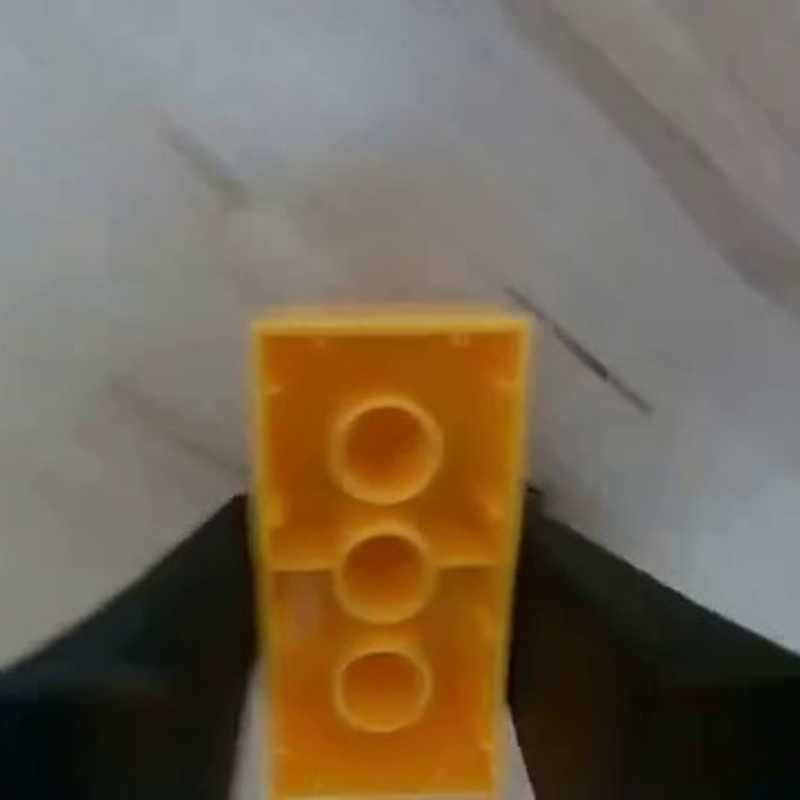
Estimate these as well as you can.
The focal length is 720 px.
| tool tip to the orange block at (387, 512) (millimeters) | 23 |
